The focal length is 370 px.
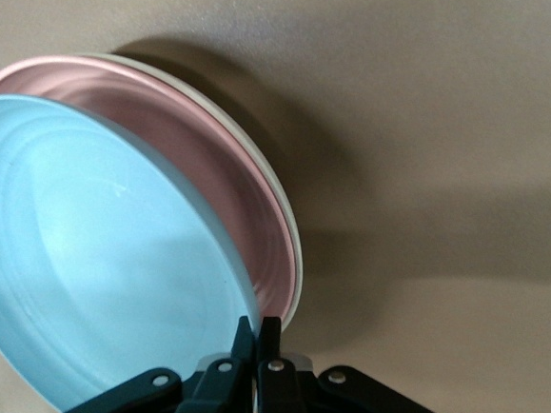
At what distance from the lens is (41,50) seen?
0.210m

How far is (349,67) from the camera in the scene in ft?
0.499

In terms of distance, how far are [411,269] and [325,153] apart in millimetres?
76

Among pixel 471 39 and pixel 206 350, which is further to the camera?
pixel 206 350

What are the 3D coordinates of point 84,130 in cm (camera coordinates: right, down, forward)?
(-8.3, -3.3, 16.1)

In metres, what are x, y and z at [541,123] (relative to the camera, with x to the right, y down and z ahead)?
(0.101, -0.031, 0.135)

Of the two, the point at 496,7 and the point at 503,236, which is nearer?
the point at 496,7

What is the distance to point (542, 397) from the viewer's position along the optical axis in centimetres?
19.9

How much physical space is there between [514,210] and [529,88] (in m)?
0.052

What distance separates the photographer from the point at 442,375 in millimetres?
220

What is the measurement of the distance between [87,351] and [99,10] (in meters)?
0.193

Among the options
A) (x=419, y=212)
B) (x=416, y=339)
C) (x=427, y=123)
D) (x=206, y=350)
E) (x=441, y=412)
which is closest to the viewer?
(x=427, y=123)

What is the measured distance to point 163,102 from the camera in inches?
6.69

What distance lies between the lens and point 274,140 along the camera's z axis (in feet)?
0.594

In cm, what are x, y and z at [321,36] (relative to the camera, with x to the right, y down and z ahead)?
(1.9, -7.0, 15.0)

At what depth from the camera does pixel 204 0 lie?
0.161 m

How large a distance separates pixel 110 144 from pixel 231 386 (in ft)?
0.370

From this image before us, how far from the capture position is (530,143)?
0.139 m

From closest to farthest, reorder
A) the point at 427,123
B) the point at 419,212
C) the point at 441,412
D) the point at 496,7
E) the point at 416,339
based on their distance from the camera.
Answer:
the point at 496,7 < the point at 427,123 < the point at 419,212 < the point at 416,339 < the point at 441,412

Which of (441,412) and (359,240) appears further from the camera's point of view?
(441,412)

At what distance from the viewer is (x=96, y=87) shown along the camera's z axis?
177 millimetres

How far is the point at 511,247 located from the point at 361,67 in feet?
0.347

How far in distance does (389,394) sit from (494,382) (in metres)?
0.151
